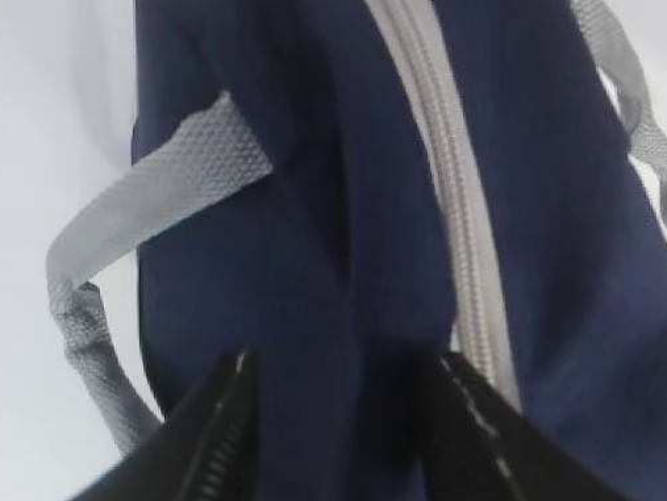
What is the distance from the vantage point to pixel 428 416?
0.11 meters

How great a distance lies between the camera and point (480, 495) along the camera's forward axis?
0.275 feet

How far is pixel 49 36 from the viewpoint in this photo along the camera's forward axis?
1.103 feet

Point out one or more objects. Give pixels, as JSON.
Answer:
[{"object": "zipper", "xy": [447, 157]}]

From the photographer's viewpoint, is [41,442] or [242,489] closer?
[242,489]

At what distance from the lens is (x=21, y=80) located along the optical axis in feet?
1.09

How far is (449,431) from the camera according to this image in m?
0.10

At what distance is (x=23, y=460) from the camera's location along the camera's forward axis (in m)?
0.32

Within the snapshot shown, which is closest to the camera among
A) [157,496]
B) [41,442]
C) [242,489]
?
[157,496]

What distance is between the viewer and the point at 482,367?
11.5 cm

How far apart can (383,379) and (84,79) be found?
287 mm

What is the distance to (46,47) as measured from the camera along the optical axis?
0.34 metres

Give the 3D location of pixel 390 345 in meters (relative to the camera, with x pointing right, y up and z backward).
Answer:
(0.010, -0.017, -0.115)

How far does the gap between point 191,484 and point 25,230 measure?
11.52 inches

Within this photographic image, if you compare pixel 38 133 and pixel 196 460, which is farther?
pixel 38 133

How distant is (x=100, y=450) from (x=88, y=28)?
219 mm

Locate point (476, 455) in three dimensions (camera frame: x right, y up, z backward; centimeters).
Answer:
(1.9, -2.7, -8.6)

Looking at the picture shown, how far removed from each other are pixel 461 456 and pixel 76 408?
0.28 meters
